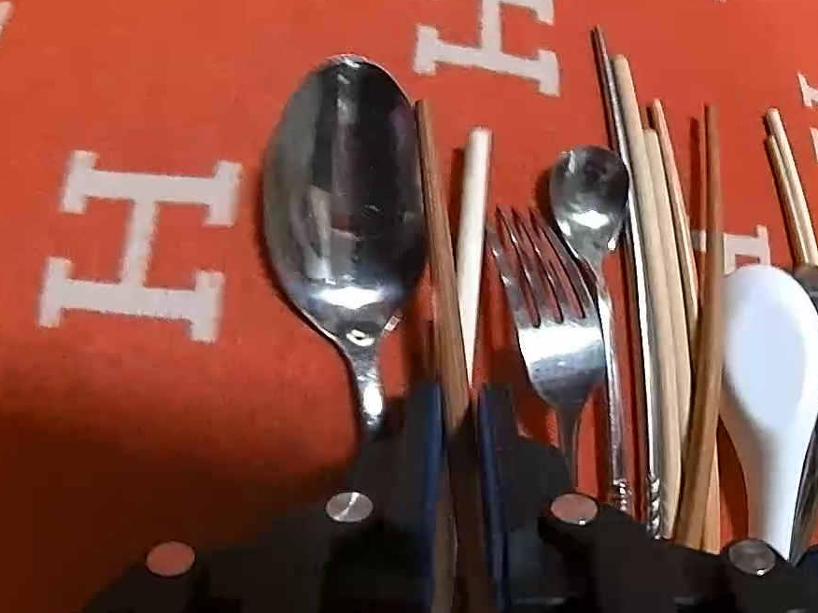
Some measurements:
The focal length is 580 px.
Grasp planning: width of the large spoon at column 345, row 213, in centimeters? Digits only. 3.6
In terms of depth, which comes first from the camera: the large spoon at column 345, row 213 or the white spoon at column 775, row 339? large spoon
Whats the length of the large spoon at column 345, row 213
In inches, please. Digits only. 3.0
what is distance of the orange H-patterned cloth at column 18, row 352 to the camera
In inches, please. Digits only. 4.3
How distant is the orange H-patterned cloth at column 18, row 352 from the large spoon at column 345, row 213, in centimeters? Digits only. 8.8
